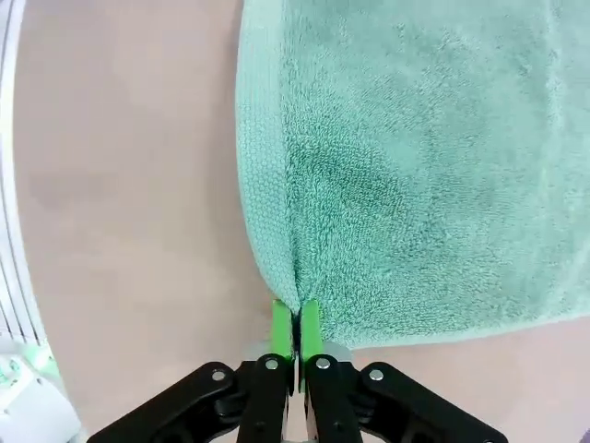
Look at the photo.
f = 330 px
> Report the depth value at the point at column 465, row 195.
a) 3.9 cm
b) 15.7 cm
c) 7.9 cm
b
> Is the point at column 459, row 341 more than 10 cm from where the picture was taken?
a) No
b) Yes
b
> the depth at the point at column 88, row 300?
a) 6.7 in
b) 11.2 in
a
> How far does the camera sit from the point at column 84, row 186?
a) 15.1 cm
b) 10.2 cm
a
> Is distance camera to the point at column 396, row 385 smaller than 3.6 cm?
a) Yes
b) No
b
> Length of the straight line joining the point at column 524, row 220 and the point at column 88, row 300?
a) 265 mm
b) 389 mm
a
